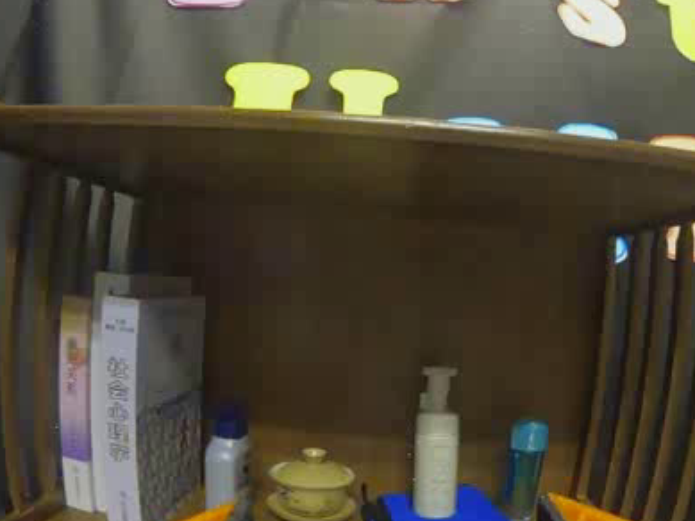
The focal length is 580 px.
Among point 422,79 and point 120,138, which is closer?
point 120,138

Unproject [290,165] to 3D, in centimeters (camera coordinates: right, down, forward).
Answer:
(-3.9, -7.3, 38.8)

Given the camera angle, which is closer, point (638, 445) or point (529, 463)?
point (638, 445)

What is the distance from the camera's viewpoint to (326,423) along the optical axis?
62.2 cm

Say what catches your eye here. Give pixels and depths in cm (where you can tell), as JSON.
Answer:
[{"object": "white pump bottle", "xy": [436, 448], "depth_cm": 53.2}, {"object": "small white bottle", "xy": [226, 459], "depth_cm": 49.4}, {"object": "wooden cabinet", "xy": [377, 181]}, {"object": "teal bottle", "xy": [526, 468], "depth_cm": 51.6}, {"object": "saucer", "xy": [327, 518], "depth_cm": 50.7}]

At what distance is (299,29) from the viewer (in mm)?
1084

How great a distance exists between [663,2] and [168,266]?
124.7 cm

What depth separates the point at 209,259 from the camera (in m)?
0.641

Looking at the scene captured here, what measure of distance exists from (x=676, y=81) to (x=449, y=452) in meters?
1.034

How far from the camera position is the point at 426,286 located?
0.627 meters

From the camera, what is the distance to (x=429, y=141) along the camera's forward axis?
0.289 meters

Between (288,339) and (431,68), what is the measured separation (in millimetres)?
721

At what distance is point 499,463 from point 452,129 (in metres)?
0.487

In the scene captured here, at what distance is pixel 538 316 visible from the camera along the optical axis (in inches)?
24.36

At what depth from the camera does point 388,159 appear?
1.134 feet

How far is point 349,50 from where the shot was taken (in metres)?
1.076

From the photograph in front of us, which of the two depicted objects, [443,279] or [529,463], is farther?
[443,279]

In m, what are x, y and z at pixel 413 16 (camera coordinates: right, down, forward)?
(0.127, -0.570, 1.091)
